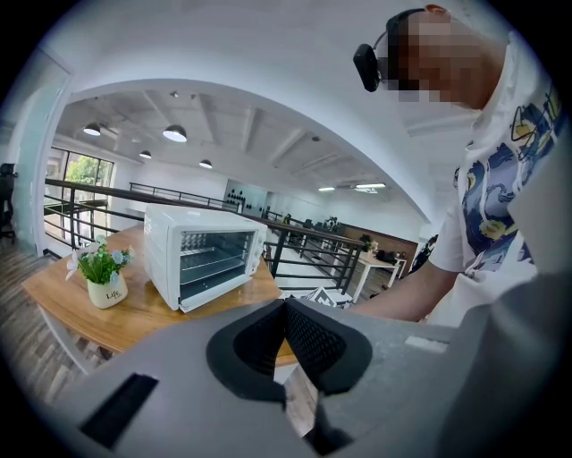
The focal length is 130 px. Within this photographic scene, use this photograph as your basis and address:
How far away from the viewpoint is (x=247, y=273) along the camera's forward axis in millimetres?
598

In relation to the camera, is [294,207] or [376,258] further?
[294,207]

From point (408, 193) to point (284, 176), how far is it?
496.8cm

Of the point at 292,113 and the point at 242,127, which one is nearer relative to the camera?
the point at 292,113

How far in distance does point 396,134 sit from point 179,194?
7210mm

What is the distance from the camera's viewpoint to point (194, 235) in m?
0.542

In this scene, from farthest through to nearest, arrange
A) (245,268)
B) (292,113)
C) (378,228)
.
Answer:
(378,228) → (292,113) → (245,268)

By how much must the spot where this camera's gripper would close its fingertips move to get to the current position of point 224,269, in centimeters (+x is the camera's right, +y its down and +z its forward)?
(-23.6, 10.5, 36.4)

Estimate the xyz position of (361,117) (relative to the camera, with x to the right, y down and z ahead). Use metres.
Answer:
(1.054, -1.526, 1.400)

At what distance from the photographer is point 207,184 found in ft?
17.382

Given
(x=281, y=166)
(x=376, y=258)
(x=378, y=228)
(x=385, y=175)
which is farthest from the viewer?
(x=281, y=166)

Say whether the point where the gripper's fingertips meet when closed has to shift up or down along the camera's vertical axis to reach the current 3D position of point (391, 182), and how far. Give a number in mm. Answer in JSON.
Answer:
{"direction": "up", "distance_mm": 872}

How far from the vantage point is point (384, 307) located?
28.0 centimetres

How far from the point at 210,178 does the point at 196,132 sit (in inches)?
77.93

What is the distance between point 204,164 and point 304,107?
16.547 ft

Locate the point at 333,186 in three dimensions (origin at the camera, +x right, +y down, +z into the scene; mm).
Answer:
(2085, -1781, 5443)

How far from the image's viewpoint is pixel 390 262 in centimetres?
224.7

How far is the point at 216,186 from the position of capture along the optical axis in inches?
215.94

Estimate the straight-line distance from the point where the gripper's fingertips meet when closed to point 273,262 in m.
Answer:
1.399

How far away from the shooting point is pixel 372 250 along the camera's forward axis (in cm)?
236.7

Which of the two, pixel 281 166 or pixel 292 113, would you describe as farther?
pixel 281 166

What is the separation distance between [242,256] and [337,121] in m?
1.762

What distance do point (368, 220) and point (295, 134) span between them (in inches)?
161.62

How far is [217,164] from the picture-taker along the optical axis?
495.2 centimetres

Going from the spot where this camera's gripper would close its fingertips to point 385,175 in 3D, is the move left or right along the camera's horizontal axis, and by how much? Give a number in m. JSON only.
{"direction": "right", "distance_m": 1.652}

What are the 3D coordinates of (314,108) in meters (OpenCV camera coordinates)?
(0.317, -1.304, 1.169)

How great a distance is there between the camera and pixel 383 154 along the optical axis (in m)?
1.664
